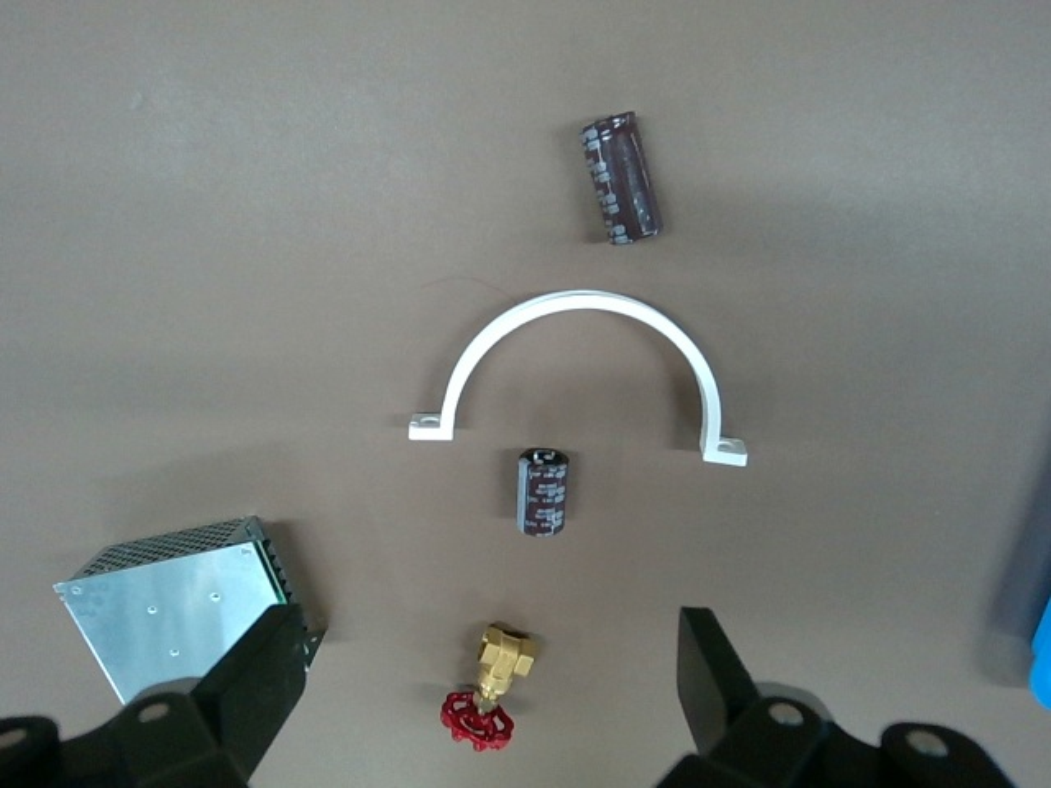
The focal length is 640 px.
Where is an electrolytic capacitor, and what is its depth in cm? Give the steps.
Position in the image: (542, 467)
Edge pixels: (540, 536), (544, 449)
Size in the image = √((544 − 540)² + (536 − 449)²) = 87 px
True size ≈ 5.2 cm
Distance = focal length × true size / size in the image = 640 × 5.2 / 87 = 38.3 cm
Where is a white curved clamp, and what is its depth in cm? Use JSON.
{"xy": [429, 426], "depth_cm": 36.7}
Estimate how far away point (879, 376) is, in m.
0.382
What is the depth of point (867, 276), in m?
0.363
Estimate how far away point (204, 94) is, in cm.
33.0
